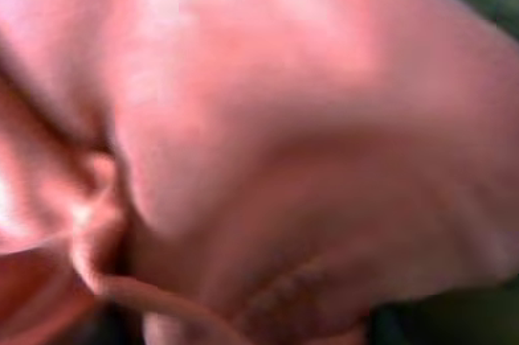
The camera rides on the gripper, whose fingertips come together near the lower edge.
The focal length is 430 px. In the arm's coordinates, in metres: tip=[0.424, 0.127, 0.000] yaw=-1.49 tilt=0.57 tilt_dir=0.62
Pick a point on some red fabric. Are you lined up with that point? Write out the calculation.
Red fabric: pixel (205, 131)
Where the gripper would land: (237, 328)
Error right in the picture ≈ -0.006 m
Error up in the picture ≈ 0.044 m
Picture right, in the arm's axes = (cos(yaw), sin(yaw)) = (cos(-1.49), sin(-1.49)) = (0.081, -0.997)
Picture up, in the arm's axes = (-sin(yaw), cos(yaw)) = (0.997, 0.081)
Move = error right × picture right + error up × picture up = -0.006 × (0.081, -0.997) + 0.044 × (0.997, 0.081) = (0.043, 0.010) m
New position = tip + move = (0.424, 0.127) + (0.043, 0.010) = (0.467, 0.137) m
Distance to move = √(0.043² + 0.010²) = 0.044 m
Lined up (within 0.02 m)? 0.044 ≥ 0.02, so no
